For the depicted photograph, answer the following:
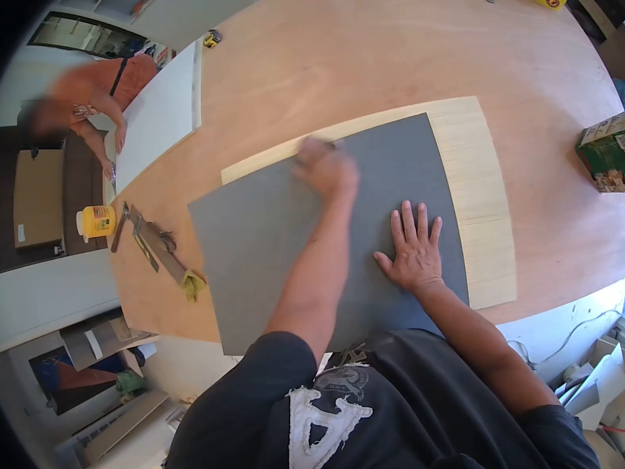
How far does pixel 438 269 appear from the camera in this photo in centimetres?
44.2

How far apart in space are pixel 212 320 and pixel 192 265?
0.197m

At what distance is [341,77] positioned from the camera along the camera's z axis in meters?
0.513

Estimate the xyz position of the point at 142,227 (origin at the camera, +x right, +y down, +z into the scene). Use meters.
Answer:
(-0.700, -0.036, 0.822)

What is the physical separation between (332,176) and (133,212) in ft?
3.026

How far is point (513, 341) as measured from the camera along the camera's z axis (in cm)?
102.8

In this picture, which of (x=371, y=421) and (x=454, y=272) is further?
(x=454, y=272)

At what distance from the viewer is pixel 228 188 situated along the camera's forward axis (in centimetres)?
63.0

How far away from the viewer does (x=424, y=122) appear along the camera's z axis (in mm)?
432

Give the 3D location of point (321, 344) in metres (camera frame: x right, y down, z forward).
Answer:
(0.010, 0.149, 0.308)

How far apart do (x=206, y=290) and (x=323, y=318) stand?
550 millimetres

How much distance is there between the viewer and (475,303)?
43.4 centimetres

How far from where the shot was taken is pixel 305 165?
1.727ft

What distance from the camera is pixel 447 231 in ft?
1.486

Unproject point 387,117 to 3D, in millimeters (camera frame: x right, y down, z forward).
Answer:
(150, -245, 450)

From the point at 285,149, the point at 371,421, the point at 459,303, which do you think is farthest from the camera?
the point at 285,149

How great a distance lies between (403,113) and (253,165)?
0.375 meters

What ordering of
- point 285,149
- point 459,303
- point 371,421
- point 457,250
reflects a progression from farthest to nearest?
point 285,149 → point 457,250 → point 459,303 → point 371,421

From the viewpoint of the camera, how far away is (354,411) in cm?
18.1

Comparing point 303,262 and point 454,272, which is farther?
point 454,272

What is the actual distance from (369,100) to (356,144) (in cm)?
12.9

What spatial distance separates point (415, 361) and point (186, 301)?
0.782 meters
